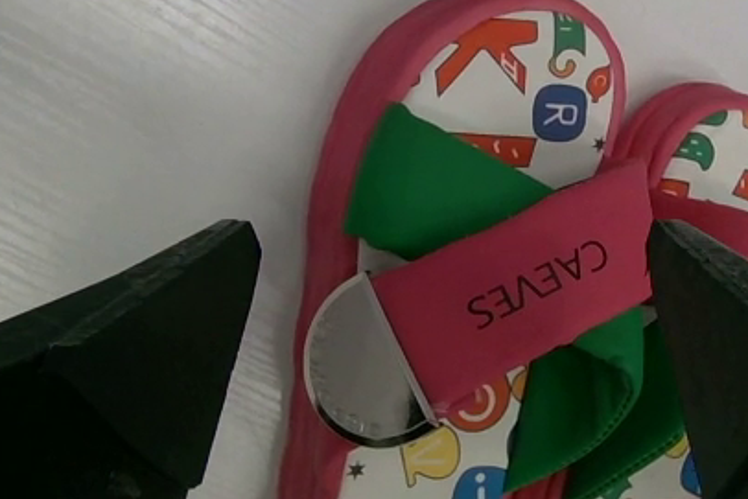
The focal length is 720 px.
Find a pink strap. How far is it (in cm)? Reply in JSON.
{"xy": [507, 293], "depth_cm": 21.7}
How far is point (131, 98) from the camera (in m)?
0.237
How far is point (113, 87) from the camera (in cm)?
23.4
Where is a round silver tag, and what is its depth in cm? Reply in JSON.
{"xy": [360, 383], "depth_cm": 21.5}
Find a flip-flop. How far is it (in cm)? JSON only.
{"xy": [483, 107], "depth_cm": 25.2}
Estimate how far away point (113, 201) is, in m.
0.237
